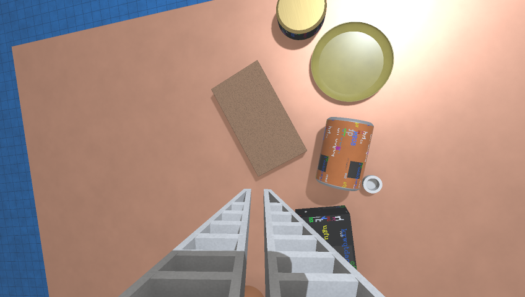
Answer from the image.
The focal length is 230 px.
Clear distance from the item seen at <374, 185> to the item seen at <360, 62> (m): 0.133 m
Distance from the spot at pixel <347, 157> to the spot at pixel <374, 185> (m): 0.109 m
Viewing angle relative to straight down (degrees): 11°
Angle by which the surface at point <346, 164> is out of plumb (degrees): 89°
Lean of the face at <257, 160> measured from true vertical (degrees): 90°
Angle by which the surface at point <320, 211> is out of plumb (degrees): 0°
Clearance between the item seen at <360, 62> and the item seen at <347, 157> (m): 0.034 m
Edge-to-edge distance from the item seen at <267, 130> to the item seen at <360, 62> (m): 0.071 m
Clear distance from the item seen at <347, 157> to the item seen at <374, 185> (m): 0.015 m
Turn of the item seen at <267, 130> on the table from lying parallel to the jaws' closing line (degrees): 60°
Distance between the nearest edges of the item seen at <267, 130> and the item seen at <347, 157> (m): 0.023 m
